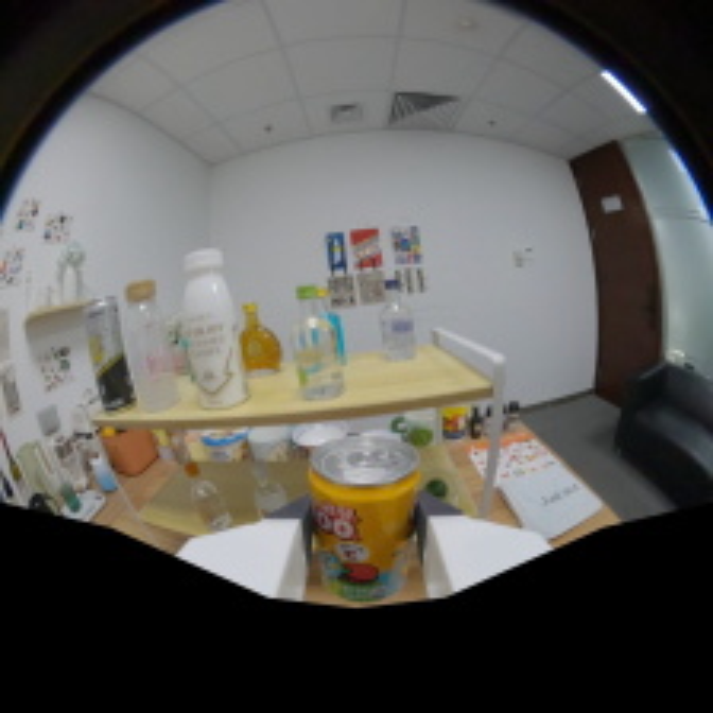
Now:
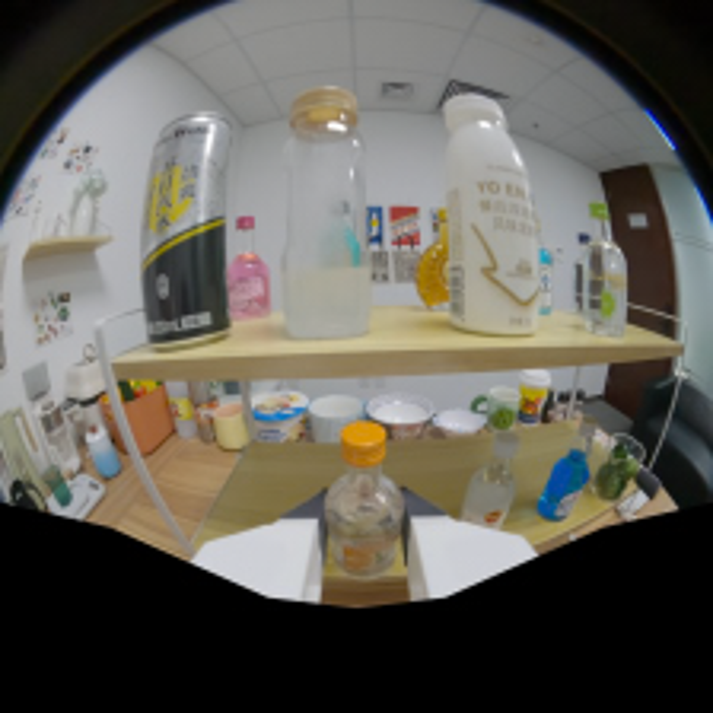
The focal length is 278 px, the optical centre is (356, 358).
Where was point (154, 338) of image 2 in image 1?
[105, 409]
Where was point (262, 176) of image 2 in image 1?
[231, 215]
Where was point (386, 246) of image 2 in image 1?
[350, 271]
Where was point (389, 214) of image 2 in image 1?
[351, 239]
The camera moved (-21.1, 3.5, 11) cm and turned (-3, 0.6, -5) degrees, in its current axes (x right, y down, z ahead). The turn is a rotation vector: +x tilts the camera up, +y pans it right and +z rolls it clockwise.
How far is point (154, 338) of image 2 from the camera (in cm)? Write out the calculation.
In image 1: (105, 409)
Lens distortion: too large to triangulate
Depth ≈ 12.0 cm
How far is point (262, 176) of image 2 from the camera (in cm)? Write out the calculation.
In image 1: (231, 215)
Lens distortion: too large to triangulate
Depth ≈ 166.7 cm
